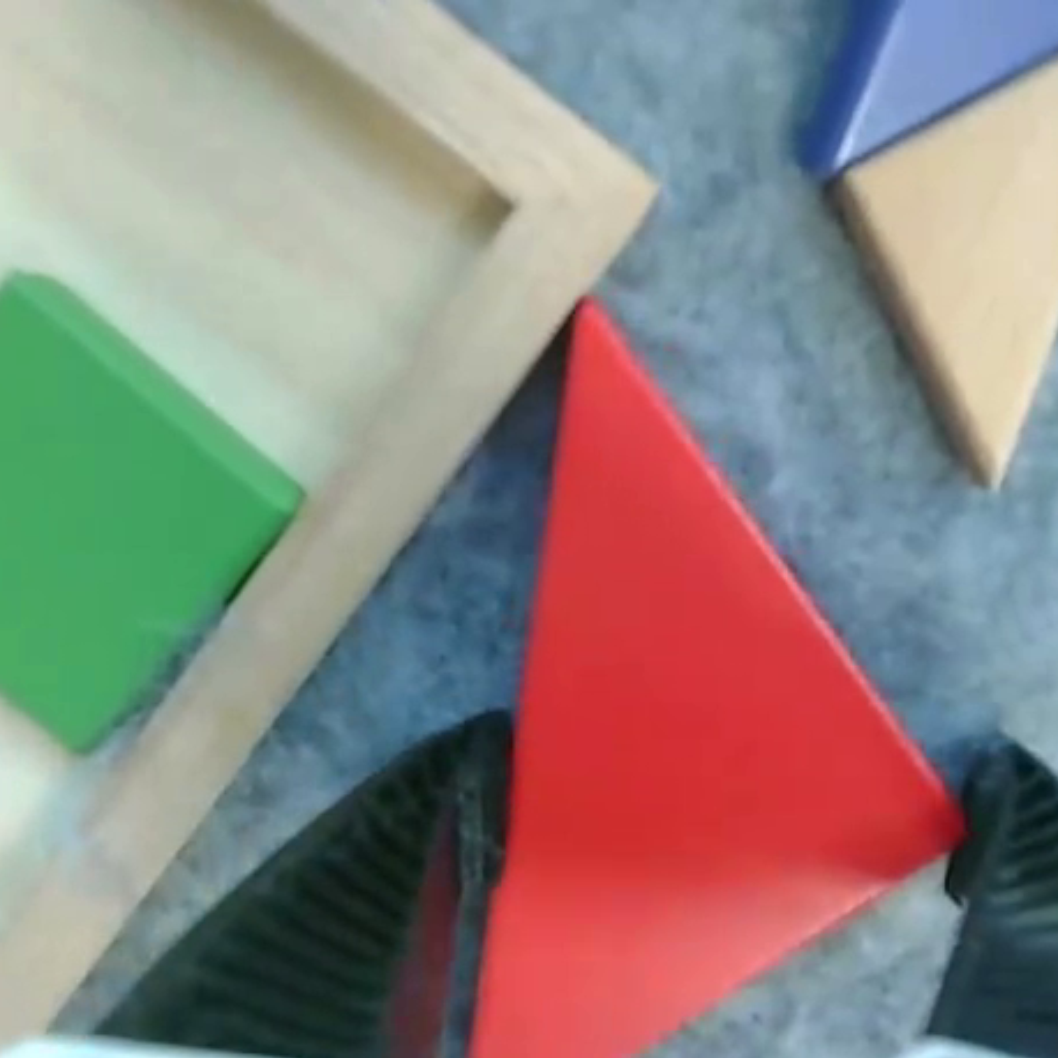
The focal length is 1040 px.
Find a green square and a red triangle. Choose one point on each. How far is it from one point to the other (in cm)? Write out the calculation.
Green square: at (58, 513), depth ≈ 10.4 cm
Red triangle: at (721, 795), depth ≈ 10.6 cm
Offset in the image plane ≈ 7.2 cm
Depth offset = 10.6 − 10.4 = 0.2 cm
Straight-line distance = √(offset in the image plane² + depth offset²) = √(7.2² + 0.2²) = 7.2 cm
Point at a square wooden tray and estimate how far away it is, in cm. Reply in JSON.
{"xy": [331, 209], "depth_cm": 10.6}
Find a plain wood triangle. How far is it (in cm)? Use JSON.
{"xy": [973, 218], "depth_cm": 9.9}
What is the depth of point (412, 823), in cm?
10.1
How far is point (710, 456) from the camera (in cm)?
11.1
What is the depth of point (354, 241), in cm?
10.6
